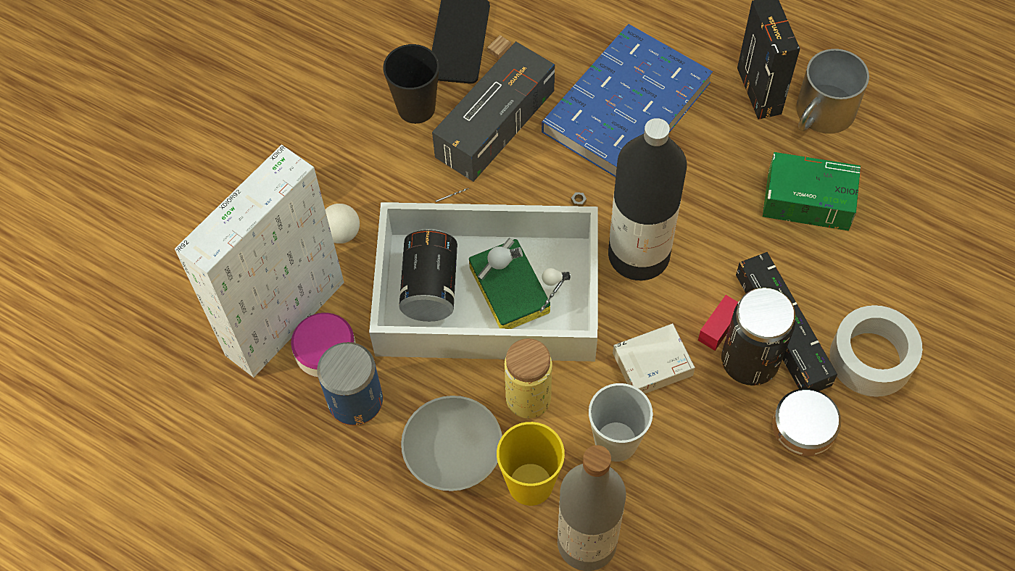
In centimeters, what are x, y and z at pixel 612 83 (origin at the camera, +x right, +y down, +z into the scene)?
(15.7, -30.1, 202.7)

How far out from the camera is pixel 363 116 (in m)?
2.041

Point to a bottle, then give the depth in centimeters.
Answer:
(590, 511), 153.4 centimeters

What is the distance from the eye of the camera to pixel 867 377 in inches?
69.96

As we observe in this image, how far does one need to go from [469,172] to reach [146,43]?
566mm

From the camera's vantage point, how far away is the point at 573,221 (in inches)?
74.47

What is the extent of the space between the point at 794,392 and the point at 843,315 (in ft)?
0.521

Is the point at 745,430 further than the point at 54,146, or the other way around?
the point at 54,146

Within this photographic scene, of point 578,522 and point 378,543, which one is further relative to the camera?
point 378,543

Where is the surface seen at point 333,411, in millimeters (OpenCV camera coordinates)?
(-228, 165, 1783)

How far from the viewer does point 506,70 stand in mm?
1992

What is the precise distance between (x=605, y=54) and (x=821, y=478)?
0.714m

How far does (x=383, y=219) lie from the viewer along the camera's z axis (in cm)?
186.9

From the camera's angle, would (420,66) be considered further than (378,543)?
Yes

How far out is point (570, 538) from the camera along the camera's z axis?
1.623 m

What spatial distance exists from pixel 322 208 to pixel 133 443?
41.0 centimetres

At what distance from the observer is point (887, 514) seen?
1.740 meters

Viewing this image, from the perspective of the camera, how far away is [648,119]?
6.549 ft
